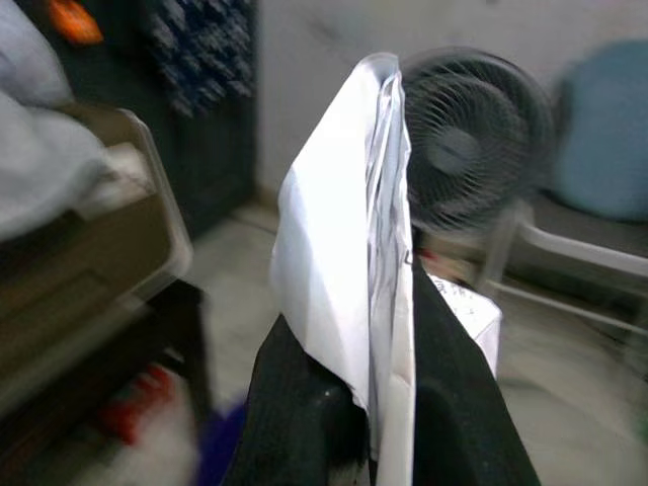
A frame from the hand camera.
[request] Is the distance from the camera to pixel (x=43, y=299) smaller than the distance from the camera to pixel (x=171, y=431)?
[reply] Yes.
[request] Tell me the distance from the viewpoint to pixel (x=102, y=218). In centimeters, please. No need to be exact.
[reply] Roughly 43 cm.
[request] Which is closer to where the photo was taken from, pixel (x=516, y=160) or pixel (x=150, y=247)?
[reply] Pixel (x=150, y=247).
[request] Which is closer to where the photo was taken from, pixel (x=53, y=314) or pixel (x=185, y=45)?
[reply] Pixel (x=53, y=314).
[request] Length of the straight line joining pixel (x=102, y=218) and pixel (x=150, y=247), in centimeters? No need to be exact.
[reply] Roughly 8 cm.
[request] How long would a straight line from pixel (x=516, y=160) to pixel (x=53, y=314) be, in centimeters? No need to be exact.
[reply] Roughly 60 cm.
